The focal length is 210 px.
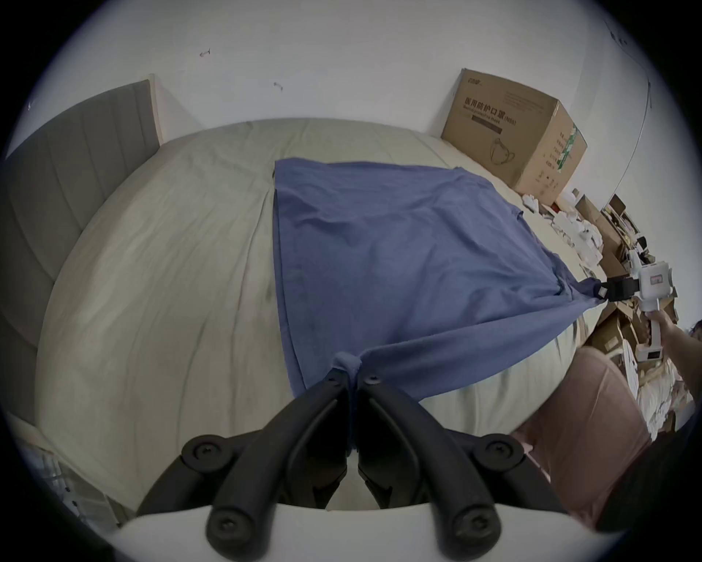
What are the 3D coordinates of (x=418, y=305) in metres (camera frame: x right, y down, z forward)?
(0.072, 0.026, 0.217)

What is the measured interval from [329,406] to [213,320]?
159mm

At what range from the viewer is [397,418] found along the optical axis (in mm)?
63

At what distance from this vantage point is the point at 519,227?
36.6cm

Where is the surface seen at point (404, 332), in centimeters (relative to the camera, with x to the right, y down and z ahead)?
(5.3, 4.9, 19.7)

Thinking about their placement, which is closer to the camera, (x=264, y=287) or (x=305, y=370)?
(x=305, y=370)

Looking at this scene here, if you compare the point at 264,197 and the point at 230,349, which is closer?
the point at 230,349

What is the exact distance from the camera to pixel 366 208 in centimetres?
29.7

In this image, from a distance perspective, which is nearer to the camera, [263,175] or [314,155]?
[263,175]

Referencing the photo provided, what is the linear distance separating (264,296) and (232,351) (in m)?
0.063

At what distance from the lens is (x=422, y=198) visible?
33.6cm

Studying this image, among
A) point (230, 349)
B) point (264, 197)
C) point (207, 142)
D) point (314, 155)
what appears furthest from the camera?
point (207, 142)

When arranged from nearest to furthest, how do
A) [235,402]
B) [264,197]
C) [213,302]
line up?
[235,402] → [213,302] → [264,197]

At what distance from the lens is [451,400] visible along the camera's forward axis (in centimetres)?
16.2

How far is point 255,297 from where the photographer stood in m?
0.195

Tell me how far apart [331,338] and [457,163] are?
79.8 cm

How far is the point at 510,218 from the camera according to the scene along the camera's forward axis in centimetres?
37.6

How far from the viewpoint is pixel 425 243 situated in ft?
0.894

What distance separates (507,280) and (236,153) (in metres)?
0.640

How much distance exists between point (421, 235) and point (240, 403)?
0.289 m

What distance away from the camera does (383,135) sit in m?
0.674

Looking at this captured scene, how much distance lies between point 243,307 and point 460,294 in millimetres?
245

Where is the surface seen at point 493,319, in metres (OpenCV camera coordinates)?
(0.178, 0.047, 0.220)
